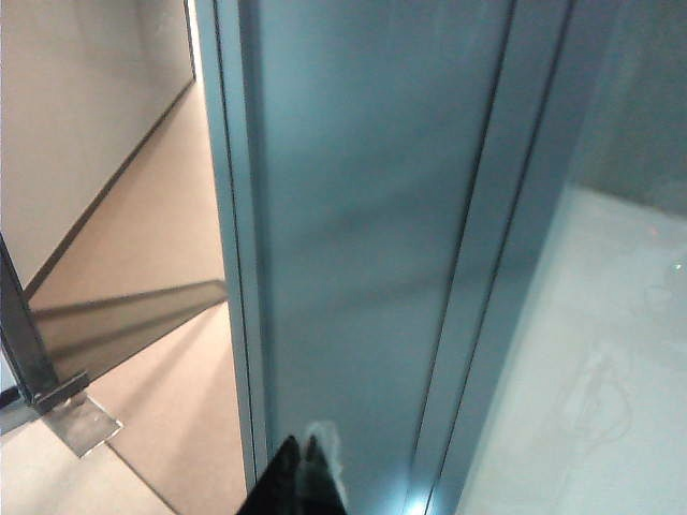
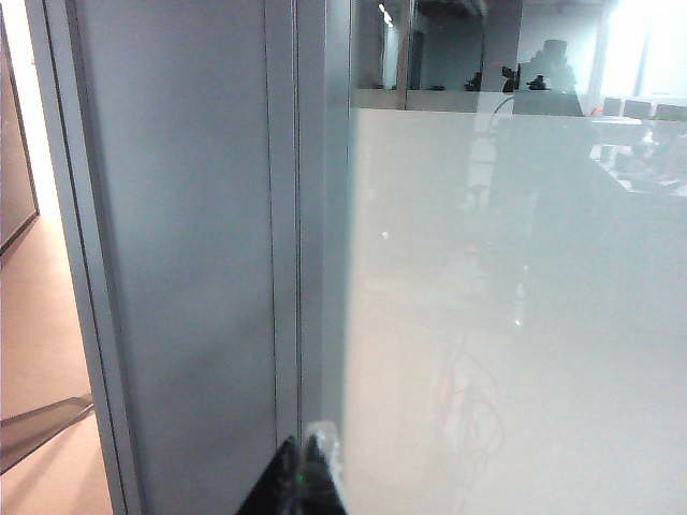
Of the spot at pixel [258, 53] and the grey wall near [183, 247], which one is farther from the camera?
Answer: grey wall near [183, 247]
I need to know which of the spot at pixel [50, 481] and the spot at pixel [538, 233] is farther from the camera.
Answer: spot at pixel [50, 481]
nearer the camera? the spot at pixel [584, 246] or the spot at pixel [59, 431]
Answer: spot at pixel [584, 246]
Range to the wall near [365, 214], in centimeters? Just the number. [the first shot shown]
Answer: 39.2
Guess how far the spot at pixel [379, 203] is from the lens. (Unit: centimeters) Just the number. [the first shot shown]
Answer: 37.8
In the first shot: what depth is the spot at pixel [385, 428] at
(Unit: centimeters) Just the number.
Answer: 50.3
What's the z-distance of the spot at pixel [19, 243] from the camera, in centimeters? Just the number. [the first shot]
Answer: 202.1
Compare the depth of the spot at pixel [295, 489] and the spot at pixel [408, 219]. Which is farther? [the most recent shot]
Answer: spot at pixel [408, 219]
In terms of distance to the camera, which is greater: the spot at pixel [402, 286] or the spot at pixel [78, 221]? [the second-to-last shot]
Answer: spot at pixel [78, 221]
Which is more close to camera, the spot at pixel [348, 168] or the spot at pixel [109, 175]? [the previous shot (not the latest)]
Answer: spot at pixel [348, 168]
